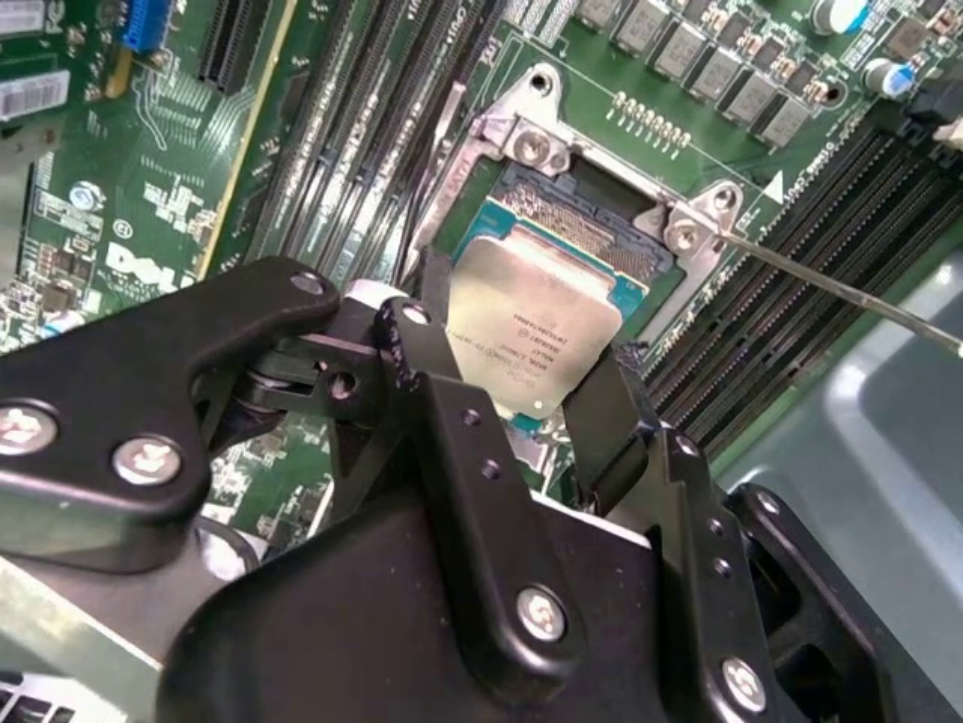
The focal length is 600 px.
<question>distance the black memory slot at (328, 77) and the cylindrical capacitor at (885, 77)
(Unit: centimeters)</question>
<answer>around 12.6cm</answer>
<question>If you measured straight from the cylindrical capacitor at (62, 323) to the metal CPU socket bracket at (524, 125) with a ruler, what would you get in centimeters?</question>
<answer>around 14.9cm</answer>
